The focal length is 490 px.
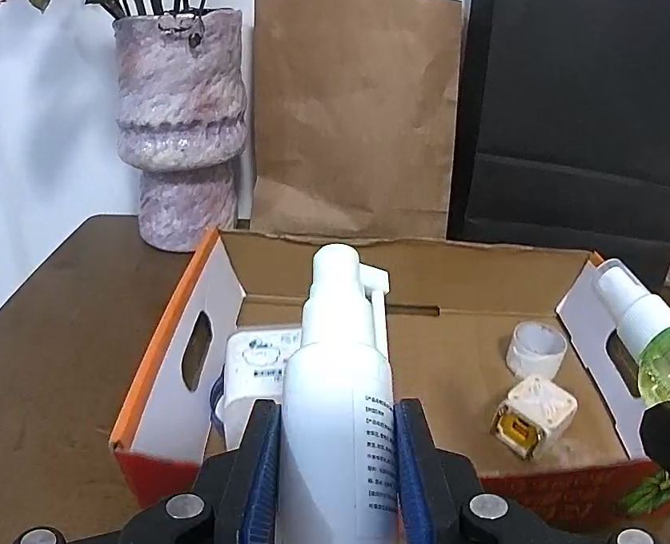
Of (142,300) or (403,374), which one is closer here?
(403,374)

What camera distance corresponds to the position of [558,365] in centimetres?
33.7

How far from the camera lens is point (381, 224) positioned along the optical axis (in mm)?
487

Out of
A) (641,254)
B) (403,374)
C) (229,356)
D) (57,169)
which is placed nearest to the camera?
(229,356)

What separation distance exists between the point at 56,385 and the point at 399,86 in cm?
38.7

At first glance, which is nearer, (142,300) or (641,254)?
(142,300)

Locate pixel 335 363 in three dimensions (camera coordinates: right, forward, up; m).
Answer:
(0.000, 0.113, -0.021)

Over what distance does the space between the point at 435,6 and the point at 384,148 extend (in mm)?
148

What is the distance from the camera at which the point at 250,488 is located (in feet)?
0.260

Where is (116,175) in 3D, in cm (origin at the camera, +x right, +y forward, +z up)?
(-26.9, 55.9, 12.0)

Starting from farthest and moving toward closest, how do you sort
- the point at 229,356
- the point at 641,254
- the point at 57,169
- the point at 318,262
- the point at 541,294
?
1. the point at 57,169
2. the point at 641,254
3. the point at 541,294
4. the point at 229,356
5. the point at 318,262

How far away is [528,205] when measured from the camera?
0.436 m

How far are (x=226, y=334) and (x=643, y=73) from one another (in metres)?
0.433

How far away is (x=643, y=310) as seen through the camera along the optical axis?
145 millimetres

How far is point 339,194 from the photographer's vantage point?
0.486m

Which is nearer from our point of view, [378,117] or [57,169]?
[378,117]

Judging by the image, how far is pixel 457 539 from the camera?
6.8 centimetres

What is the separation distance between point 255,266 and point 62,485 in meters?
0.226

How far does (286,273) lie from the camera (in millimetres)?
401

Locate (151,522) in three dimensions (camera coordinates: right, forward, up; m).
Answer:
(-0.029, 0.067, -0.040)

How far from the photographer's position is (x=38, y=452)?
257mm

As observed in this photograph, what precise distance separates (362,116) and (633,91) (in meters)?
0.263

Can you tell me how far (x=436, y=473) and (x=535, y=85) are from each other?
0.396m
